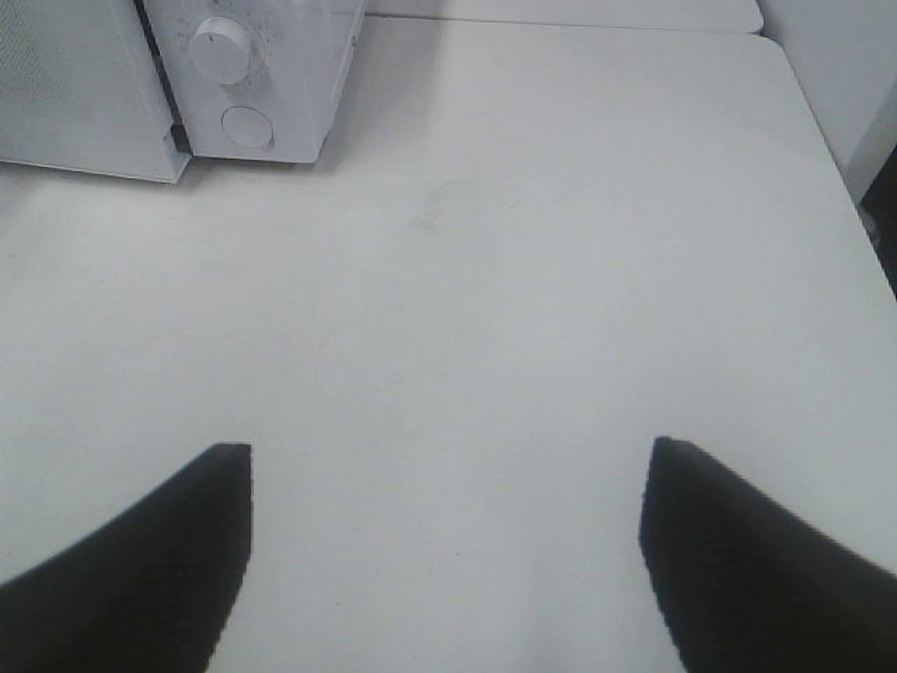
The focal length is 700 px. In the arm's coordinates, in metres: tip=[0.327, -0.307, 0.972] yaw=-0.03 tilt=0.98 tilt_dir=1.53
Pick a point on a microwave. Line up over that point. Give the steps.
Microwave: pixel (266, 55)
Where the gripper would land: below the image
Offset right in the image ≈ -0.105 m
Offset up in the image ≈ 0.348 m
Image right, in the arm's axes = (cos(yaw), sin(yaw)) = (cos(-0.03), sin(-0.03)) = (1.000, -0.030)
Image up, in the arm's axes = (-sin(yaw), cos(yaw)) = (0.030, 1.000)
Move = offset right × image right + offset up × image up = -0.105 × (1.000, -0.030) + 0.348 × (0.030, 1.000) = (-0.095, 0.351) m
Target = tip + move = (0.327, -0.307) + (-0.095, 0.351) = (0.232, 0.044) m
Distance to move = √((-0.095)² + 0.351²) = 0.364 m
Already lined up (within 0.02 m)? 0.364 ≥ 0.02, so no
